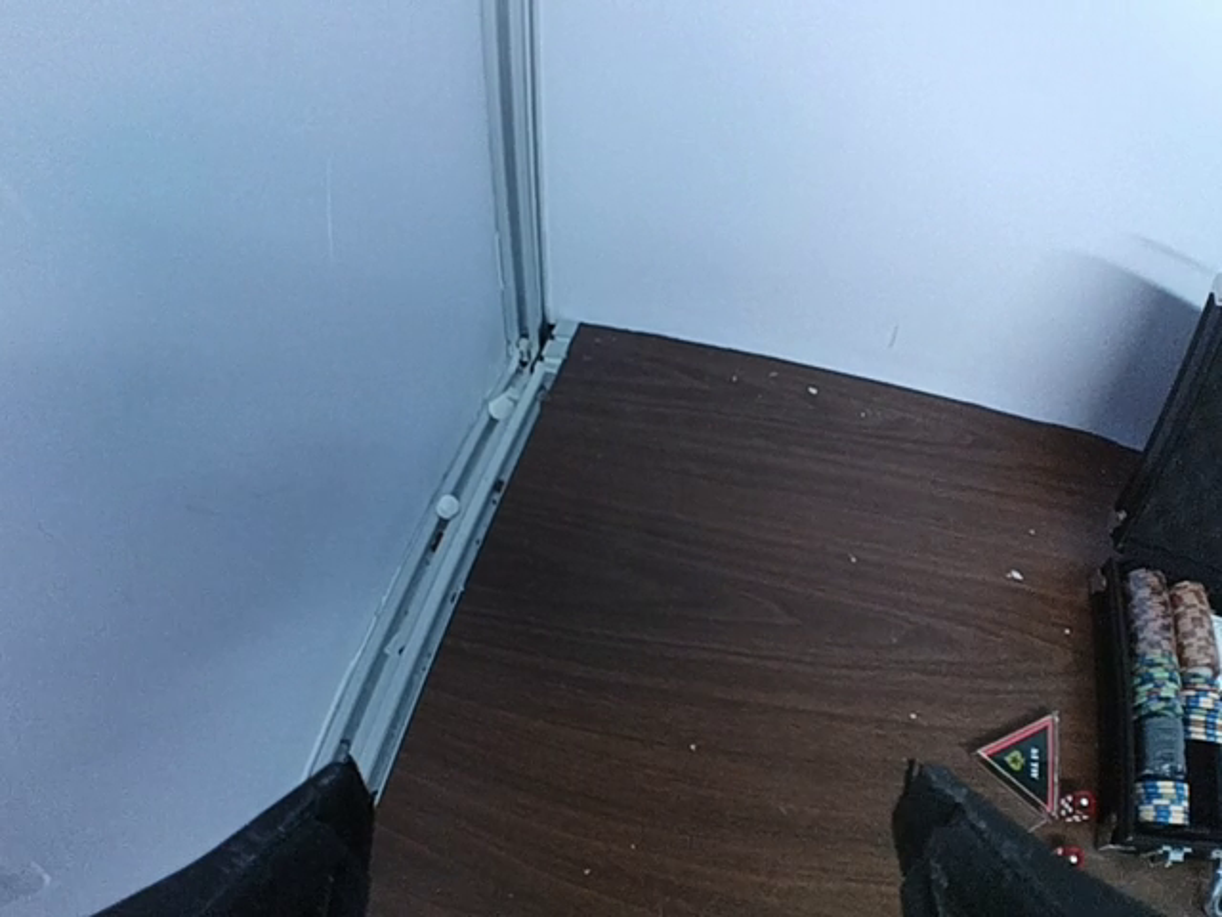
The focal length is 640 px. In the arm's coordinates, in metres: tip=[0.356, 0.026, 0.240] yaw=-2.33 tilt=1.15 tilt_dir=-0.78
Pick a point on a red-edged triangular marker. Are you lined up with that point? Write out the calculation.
Red-edged triangular marker: at (1024, 755)
Where the gripper would land, going straight down: (609, 903)
Error right in the picture ≈ 0.242 m
Error up in the picture ≈ 0.060 m
Picture right, in the arm's axes = (cos(yaw), sin(yaw)) = (cos(-2.33), sin(-2.33)) = (-0.688, -0.725)
Picture up, in the arm's axes = (-sin(yaw), cos(yaw)) = (0.725, -0.688)
Move = error right × picture right + error up × picture up = 0.242 × (-0.688, -0.725) + 0.060 × (0.725, -0.688) = (-0.123, -0.217) m
Target = tip + move = (0.356, 0.026) + (-0.123, -0.217) = (0.233, -0.191) m
Length of the move = √((-0.123)² + (-0.217)²) = 0.249 m
Lined up (within 0.02 m)? 0.249 ≥ 0.02, so no
